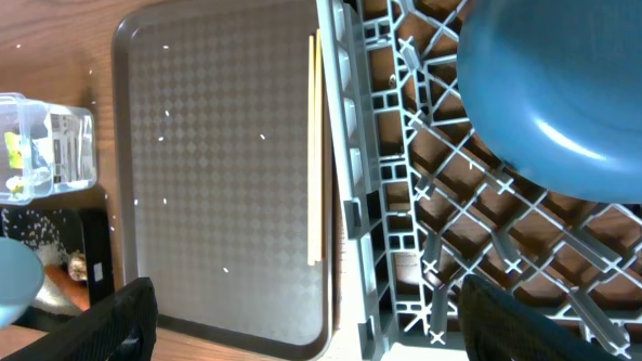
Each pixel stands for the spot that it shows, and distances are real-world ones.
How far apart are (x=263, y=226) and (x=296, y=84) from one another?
6.38 inches

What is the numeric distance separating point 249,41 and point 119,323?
358mm

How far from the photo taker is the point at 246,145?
40.0 cm

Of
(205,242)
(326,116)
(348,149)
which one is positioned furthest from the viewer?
(205,242)

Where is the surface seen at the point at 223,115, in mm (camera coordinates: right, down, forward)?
(-114, -76, 407)

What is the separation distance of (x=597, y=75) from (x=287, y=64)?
10.51 inches

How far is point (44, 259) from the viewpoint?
543 mm

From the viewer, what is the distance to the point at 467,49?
237 mm

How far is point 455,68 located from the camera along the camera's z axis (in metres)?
0.31

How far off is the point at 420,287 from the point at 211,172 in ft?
0.87

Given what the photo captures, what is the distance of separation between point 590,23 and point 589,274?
0.21m

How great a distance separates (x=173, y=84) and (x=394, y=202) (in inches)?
11.89

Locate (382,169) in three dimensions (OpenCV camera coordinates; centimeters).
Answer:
(5.9, -1.0, 33.9)

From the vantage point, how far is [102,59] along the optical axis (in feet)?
1.54

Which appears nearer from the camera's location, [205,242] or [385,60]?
[385,60]

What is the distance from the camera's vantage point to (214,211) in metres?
0.42

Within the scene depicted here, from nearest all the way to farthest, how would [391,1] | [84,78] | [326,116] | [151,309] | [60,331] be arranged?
[60,331] < [151,309] < [391,1] < [326,116] < [84,78]

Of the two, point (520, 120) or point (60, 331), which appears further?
point (520, 120)

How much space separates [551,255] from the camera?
29.5cm

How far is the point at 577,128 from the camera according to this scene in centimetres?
20.1

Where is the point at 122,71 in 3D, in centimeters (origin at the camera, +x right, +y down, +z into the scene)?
(-26.2, -14.5, 45.3)

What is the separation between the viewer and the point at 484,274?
32.2 cm

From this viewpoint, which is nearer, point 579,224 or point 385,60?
point 579,224
